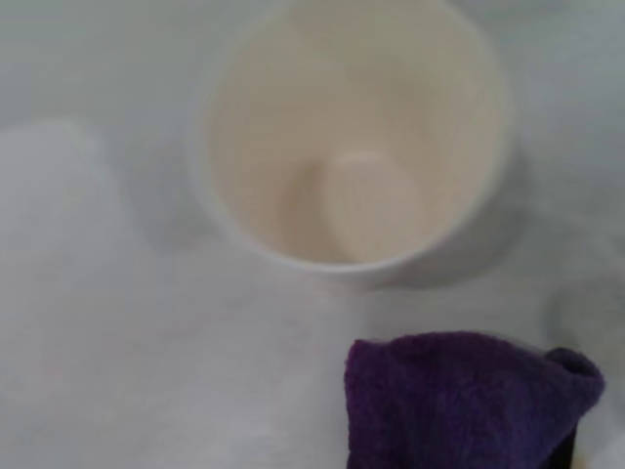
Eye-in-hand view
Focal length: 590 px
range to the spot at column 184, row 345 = 23.3 centimetres.
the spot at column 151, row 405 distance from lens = 22.9 centimetres.
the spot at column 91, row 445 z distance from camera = 22.8 centimetres.
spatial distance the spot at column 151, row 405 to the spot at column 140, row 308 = 3.9 centimetres.
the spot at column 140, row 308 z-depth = 24.1 centimetres.
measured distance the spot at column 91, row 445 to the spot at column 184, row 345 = 5.1 centimetres.
